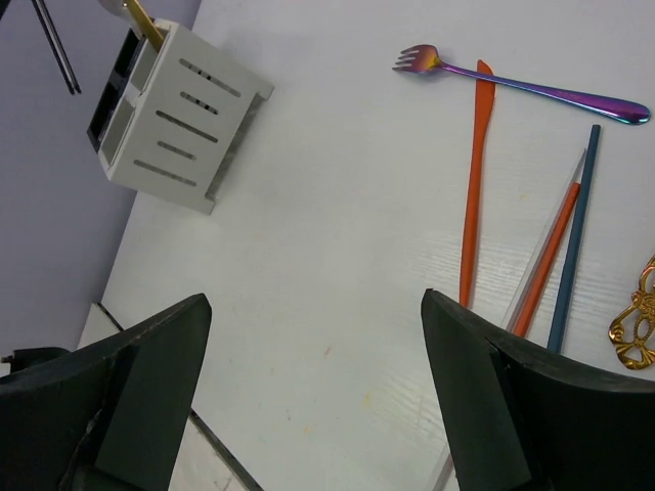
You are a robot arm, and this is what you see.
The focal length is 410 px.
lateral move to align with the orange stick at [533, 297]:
Right by 12 cm.
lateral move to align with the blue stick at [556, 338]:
Right by 13 cm.
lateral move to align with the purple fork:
Right by 8 cm.
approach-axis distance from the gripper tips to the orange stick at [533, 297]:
5 cm.
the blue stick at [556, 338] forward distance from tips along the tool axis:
2 cm.
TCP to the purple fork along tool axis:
24 cm.
